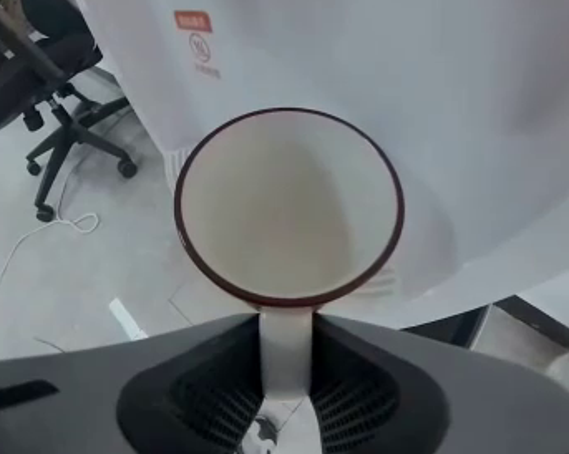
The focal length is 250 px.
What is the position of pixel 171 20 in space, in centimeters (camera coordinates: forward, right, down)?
(11.3, -7.0, -12.1)

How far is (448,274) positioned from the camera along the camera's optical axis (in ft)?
0.355

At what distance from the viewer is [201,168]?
0.311 feet

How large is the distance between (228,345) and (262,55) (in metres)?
0.118

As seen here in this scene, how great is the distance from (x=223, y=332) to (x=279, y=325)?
2.1 cm

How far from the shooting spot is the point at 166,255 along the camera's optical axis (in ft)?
2.251

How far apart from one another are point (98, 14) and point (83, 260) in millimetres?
841

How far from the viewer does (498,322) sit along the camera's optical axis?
52.0 cm

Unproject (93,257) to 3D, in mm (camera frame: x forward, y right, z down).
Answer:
(707, -611, 115)

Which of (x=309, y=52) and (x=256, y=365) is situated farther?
(x=256, y=365)

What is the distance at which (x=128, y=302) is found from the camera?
2.133ft

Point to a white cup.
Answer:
[287,204]

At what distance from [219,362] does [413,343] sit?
6.4cm

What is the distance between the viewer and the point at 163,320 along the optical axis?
626 mm

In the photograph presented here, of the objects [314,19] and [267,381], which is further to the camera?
[267,381]

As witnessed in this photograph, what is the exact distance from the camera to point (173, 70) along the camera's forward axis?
15.2 cm

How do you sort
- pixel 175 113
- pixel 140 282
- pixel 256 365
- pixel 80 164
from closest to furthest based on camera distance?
pixel 256 365 → pixel 175 113 → pixel 140 282 → pixel 80 164

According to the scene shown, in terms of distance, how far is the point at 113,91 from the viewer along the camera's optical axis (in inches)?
40.51
